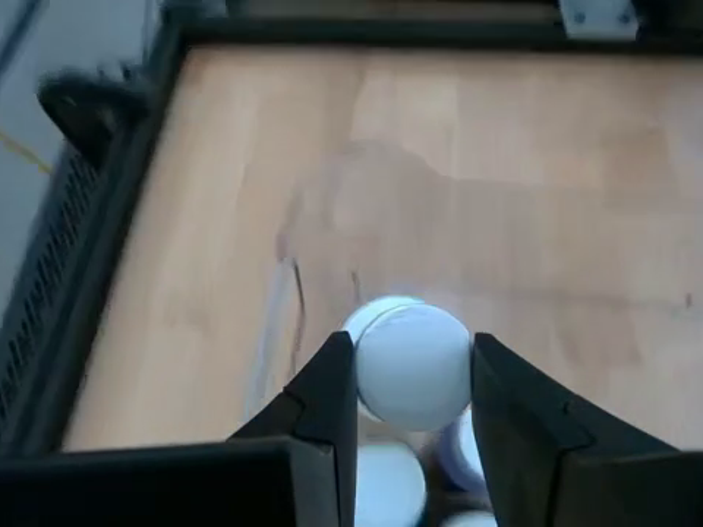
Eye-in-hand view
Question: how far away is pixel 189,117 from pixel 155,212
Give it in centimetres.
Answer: Somewhere around 7.7 cm.

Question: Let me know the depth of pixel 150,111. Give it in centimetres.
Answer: It's about 31.4 cm away.

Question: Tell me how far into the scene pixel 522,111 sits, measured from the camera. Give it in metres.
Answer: About 0.319 m.

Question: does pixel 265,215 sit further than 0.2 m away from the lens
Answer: yes

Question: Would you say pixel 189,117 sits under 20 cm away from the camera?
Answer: no

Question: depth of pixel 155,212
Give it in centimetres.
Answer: It's about 29.9 cm away.

